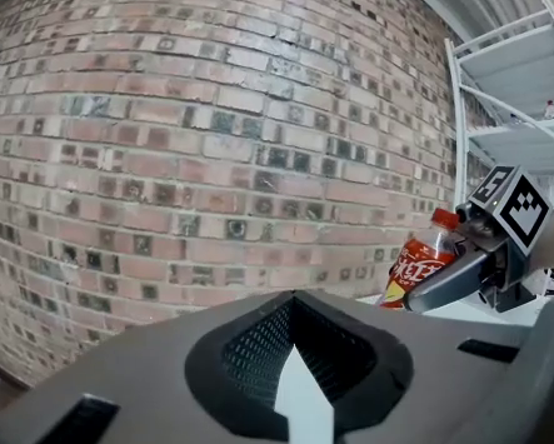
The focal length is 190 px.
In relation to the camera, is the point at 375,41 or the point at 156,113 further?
the point at 375,41

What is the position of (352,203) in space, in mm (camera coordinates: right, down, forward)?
(217, -51, 518)

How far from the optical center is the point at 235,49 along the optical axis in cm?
36.2

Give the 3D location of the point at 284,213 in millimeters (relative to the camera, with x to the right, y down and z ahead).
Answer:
(19, -22, 473)

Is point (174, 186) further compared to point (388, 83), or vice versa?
point (388, 83)

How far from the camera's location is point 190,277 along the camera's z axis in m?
0.445

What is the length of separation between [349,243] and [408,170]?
0.348m

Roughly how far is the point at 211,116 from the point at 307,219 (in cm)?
34.6

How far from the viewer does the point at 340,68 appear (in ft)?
1.427

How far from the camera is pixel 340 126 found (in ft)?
1.538

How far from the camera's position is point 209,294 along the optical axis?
1.519 feet

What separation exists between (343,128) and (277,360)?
54.2 centimetres

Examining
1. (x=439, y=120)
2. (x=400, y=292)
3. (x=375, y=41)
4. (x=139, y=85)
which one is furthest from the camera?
(x=439, y=120)

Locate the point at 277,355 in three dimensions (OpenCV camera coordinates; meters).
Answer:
(-0.001, 0.073, 0.095)

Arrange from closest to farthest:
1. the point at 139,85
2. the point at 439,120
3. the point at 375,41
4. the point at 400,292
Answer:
the point at 400,292
the point at 139,85
the point at 375,41
the point at 439,120

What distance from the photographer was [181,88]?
1.170ft

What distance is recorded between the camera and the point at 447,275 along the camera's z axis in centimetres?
14.3

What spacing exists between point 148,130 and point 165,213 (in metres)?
0.193

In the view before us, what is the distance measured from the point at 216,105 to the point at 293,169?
0.798ft

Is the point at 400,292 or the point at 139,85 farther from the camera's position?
the point at 139,85

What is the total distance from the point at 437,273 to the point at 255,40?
0.620m

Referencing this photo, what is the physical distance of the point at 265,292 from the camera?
49.9 centimetres

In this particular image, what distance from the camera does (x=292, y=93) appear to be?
41.9 centimetres
